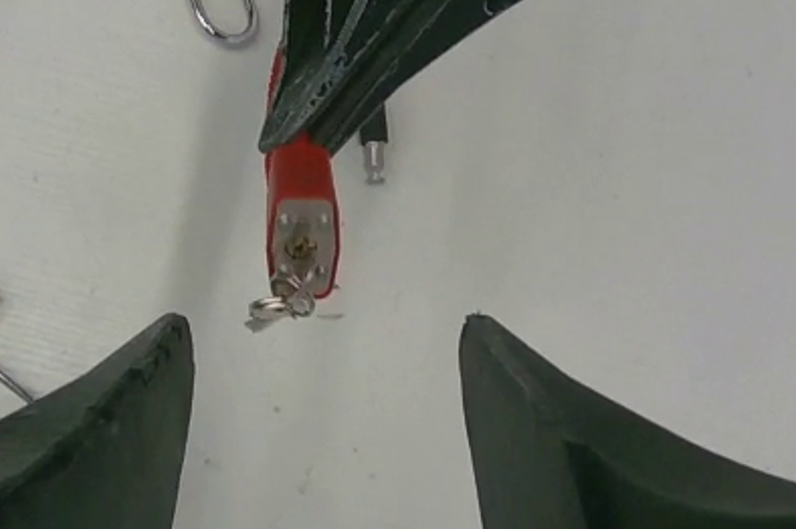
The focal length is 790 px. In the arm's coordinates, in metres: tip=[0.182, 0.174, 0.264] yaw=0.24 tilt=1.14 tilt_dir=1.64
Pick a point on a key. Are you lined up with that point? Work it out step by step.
Key: pixel (285, 293)
Where the gripper would land, going straight down: (152, 388)
Error right in the picture ≈ 0.008 m
Error up in the picture ≈ 0.017 m
Picture right, in the arm's axes = (cos(yaw), sin(yaw)) = (cos(0.24), sin(0.24)) = (0.971, 0.238)
Picture up, in the arm's axes = (-sin(yaw), cos(yaw)) = (-0.238, 0.971)
Move = error right × picture right + error up × picture up = 0.008 × (0.971, 0.238) + 0.017 × (-0.238, 0.971) = (0.004, 0.018) m
Goal = tip + move = (0.182, 0.174) + (0.004, 0.018) = (0.186, 0.192) m
Distance to move = √(0.004² + 0.018²) = 0.018 m
Lined up (within 0.02 m)? 0.018 < 0.02, so yes
